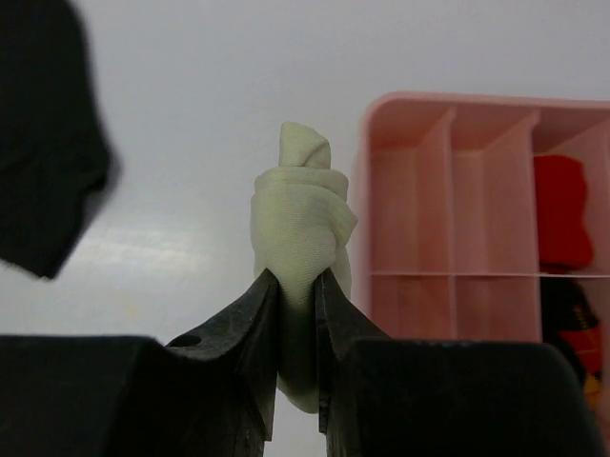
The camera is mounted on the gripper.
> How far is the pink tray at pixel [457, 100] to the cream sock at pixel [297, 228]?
~7.2 in
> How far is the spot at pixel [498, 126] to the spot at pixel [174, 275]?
~11.0 in
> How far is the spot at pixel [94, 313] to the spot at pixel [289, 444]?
~7.3 in
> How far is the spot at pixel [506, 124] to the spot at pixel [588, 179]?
~3.1 in
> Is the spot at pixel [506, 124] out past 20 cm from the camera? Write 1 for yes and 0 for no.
1
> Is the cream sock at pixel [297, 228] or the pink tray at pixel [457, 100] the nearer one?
The cream sock
